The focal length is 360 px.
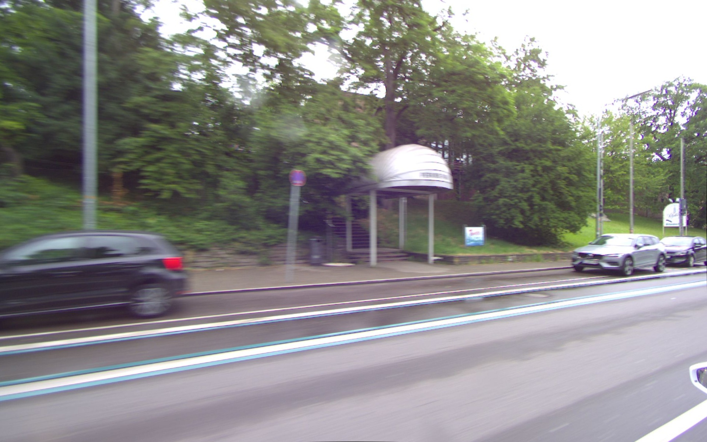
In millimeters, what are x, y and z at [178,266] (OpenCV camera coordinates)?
(-3327, 760, 6778)

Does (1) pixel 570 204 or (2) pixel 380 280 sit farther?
(1) pixel 570 204

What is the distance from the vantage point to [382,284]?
991 centimetres

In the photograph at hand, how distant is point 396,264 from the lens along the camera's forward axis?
13685mm

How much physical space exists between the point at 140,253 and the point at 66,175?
10.9 meters

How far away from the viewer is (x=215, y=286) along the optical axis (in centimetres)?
881

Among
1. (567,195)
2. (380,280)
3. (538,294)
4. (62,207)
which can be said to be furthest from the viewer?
(567,195)

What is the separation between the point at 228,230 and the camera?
12.5 m

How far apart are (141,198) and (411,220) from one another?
13.3 m

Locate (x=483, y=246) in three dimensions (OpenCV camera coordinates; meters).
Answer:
(5.81, 1.02, 16.56)

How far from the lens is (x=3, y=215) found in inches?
385

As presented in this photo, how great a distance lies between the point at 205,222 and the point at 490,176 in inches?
557

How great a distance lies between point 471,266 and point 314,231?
6.22 meters

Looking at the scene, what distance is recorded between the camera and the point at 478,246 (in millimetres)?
16719

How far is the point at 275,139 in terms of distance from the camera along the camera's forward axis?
12.5 m

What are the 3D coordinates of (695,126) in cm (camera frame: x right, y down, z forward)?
(3841, -1061, 4109)

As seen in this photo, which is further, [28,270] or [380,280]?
[380,280]

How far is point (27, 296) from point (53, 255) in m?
0.65

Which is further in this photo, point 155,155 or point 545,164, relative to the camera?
point 545,164

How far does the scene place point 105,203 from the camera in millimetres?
12334

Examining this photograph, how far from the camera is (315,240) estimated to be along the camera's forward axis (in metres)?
13.7

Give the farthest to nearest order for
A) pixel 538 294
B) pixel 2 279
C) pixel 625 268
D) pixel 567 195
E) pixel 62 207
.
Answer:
pixel 567 195 → pixel 625 268 → pixel 62 207 → pixel 538 294 → pixel 2 279

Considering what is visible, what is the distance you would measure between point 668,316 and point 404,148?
8698 millimetres
